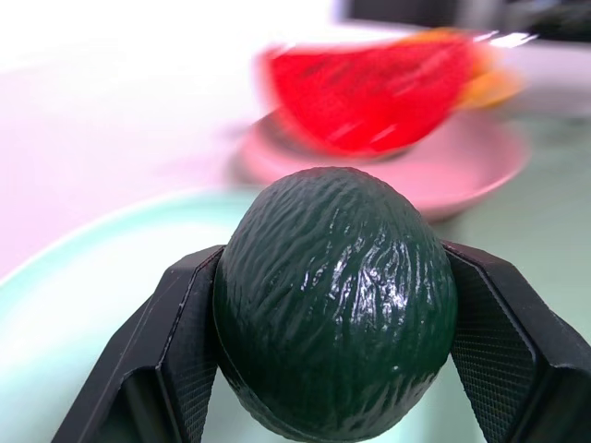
A straight line from the spot at pixel (319, 77) to the avocado near (336, 299) would be 23.0 centimeters long.
For the avocado near (336, 299) versus the watermelon near (370, 91), closer to the camera is the avocado.
The spot at pixel (330, 333) lies at a distance from the spot at pixel (363, 386) of about 1.1 centimeters.
A string stretched from the spot at pixel (114, 237) to the watermelon near (370, 91) would measure 19.4 centimeters.
